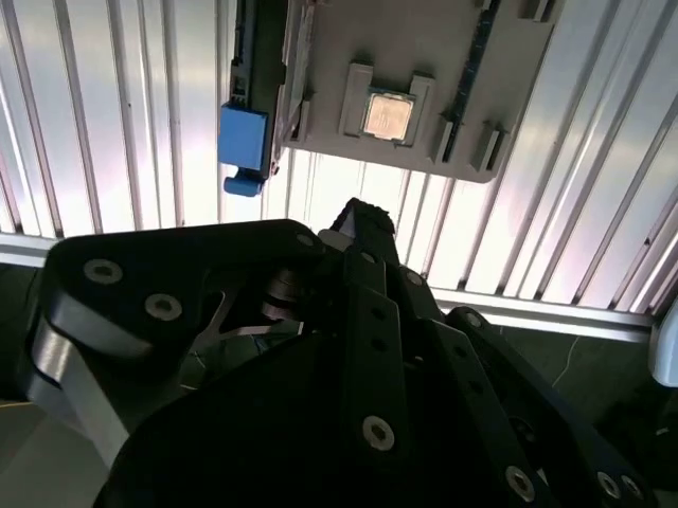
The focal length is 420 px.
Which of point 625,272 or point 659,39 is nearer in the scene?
point 659,39

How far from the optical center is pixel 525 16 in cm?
28.9

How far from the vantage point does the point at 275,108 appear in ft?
0.62

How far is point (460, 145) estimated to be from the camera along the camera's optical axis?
342 millimetres

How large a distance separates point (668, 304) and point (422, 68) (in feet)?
1.15

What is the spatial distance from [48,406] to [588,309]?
18.55 inches

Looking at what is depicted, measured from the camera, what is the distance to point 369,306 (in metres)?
0.09

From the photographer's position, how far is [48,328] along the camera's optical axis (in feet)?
0.23

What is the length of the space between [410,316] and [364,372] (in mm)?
40

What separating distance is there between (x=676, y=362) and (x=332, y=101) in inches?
16.21

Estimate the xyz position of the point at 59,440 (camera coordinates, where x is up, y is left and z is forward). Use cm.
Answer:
(-63.4, 93.0, 139.3)

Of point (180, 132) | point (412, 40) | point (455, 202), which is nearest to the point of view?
point (412, 40)

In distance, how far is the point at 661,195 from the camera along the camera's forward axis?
0.37 metres

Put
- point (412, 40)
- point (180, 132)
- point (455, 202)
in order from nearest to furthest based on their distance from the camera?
point (412, 40) < point (180, 132) < point (455, 202)

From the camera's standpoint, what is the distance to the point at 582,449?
8.4 centimetres

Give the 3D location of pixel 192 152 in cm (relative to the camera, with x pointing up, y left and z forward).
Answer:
(8.6, 12.5, 36.3)

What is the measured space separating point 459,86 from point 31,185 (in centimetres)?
38.5

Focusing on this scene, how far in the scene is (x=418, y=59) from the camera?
0.31 metres

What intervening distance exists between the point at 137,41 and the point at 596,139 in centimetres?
37.7

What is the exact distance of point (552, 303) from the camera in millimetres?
429

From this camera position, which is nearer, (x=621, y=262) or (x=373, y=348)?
(x=373, y=348)

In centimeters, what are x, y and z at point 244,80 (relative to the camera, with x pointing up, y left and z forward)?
(7.6, 4.1, 18.4)

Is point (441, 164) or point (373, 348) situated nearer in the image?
point (373, 348)
